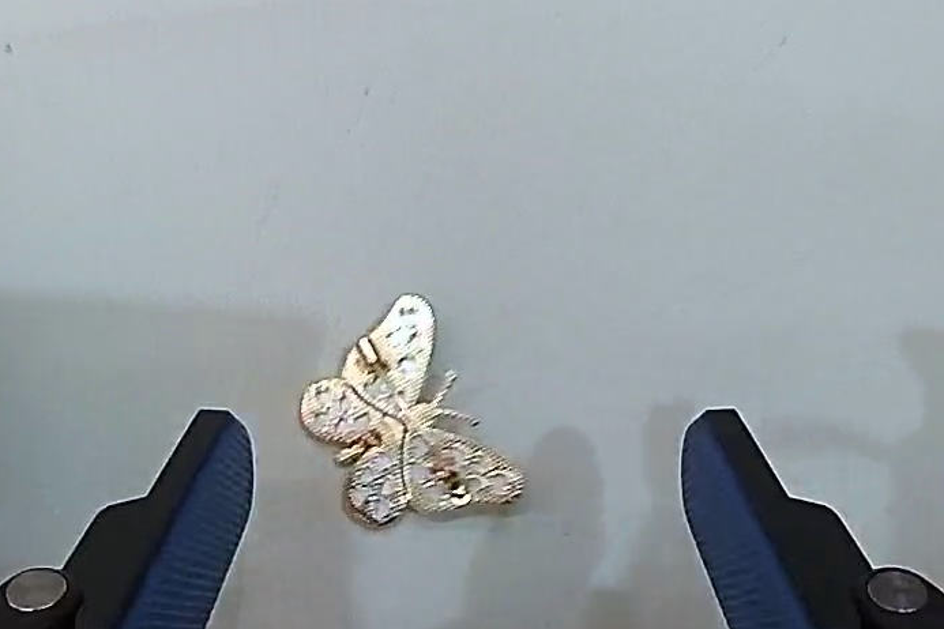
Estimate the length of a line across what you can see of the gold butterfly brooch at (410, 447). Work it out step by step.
Real size ≈ 3.4 cm
Endpoints: (355, 345), (446, 512)
Apparent size = √((446 - 355)² + (512 - 345)²) = 190 px
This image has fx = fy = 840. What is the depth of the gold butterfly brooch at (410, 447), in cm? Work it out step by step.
Distance from the camera = focal length × real size / apparent size = 840 × 3.4 / 190 = 15.0 cm
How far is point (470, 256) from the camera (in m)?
0.163
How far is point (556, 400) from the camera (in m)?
0.153
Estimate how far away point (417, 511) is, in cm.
14.0
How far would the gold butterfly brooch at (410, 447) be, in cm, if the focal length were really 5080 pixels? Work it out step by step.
Distance from the camera = focal length × real size / apparent size = 5080 × 3.4 / 190 = 90.9 cm
